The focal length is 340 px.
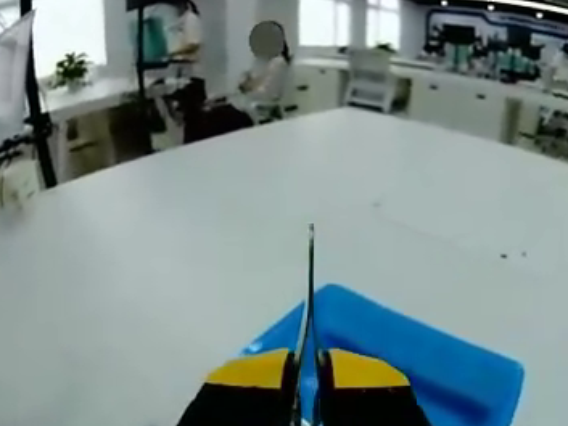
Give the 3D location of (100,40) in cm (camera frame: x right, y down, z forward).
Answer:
(-227.8, -203.3, 332.6)

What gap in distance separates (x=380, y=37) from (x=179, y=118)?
15.320ft

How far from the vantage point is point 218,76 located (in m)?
4.333

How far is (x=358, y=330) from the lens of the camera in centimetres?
25.4

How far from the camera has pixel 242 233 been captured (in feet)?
1.402

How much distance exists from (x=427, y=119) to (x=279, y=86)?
120.0 cm

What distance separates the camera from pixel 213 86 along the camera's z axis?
4341 mm

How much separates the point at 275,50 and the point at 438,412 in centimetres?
225.1

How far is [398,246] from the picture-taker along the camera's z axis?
39.6 centimetres

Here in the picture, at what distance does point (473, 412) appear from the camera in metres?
0.191

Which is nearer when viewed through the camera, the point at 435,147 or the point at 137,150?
the point at 435,147

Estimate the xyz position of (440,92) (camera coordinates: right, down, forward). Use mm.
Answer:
(1186, -910, 2283)

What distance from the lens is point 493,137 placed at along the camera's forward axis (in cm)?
210.3

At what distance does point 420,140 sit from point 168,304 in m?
0.703

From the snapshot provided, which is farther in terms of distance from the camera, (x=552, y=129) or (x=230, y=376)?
(x=552, y=129)

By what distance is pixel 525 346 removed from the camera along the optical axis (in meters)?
0.238

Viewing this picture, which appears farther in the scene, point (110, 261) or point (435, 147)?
point (435, 147)

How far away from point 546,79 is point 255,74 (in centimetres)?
403.8

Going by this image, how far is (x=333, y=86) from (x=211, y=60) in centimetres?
209.4

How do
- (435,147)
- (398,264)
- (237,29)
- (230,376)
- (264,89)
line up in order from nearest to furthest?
1. (230,376)
2. (398,264)
3. (435,147)
4. (264,89)
5. (237,29)

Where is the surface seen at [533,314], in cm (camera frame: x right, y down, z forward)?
(25.2, 11.0, 27.0)

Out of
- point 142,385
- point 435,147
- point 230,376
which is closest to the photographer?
point 230,376

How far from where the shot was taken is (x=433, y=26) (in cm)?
500.5
